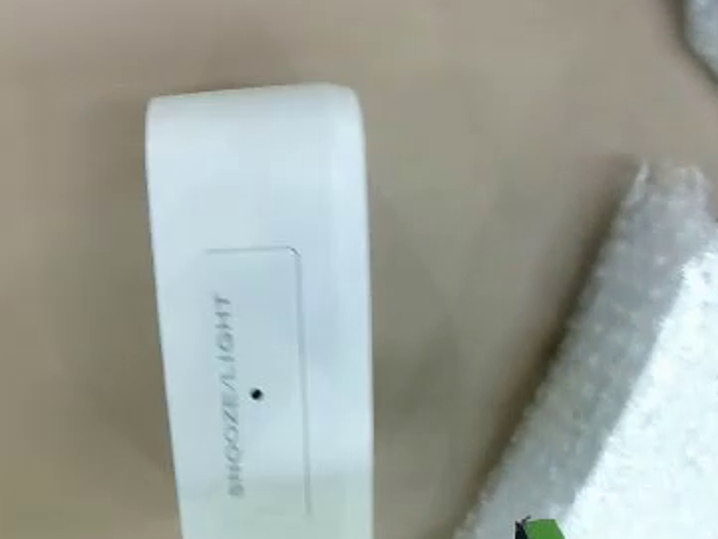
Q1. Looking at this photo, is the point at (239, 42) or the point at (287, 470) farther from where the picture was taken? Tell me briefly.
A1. The point at (239, 42) is further.

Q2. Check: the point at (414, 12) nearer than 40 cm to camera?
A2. Yes.

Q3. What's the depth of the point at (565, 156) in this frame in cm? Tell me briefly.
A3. Depth: 23.8 cm.

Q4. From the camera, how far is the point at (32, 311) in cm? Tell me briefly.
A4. Looks like 21.2 cm.

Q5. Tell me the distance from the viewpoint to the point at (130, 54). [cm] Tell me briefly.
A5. The camera is 20.6 cm from the point at (130, 54).

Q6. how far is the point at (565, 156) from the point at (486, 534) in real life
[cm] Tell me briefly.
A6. They're about 12.9 cm apart.

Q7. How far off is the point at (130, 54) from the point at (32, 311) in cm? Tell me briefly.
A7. That's roughly 8.6 cm.

